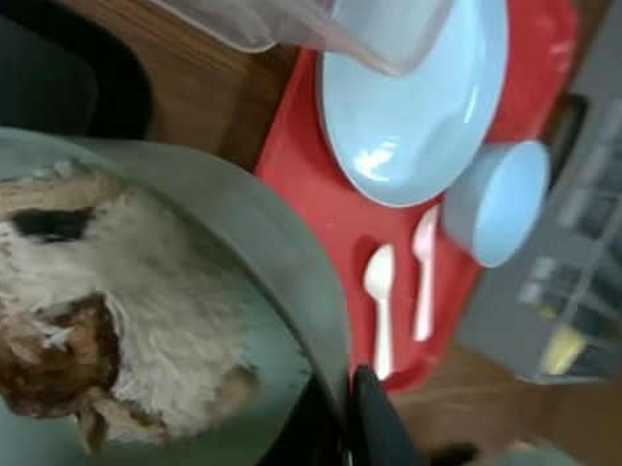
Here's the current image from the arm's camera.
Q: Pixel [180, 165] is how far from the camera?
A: Estimated at 4 inches.
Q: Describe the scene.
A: A red tray on a wooden surface holds pale dishes and light-colored utensils. In the foreground, a fluffy cream and brown object sits beside a curved, translucent gray-green edge. Dark gripper tips show at the bottom, and a gray object lies to the right.
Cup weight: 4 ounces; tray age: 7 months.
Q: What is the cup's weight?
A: The cup's weight is 4 ounces.
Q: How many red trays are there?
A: There is one red tray.
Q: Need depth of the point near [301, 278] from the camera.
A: About 3 inches.
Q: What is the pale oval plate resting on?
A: The pale oval plate is resting on the red tray.
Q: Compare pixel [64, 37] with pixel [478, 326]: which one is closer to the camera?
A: Pixel [64, 37] is nearer.
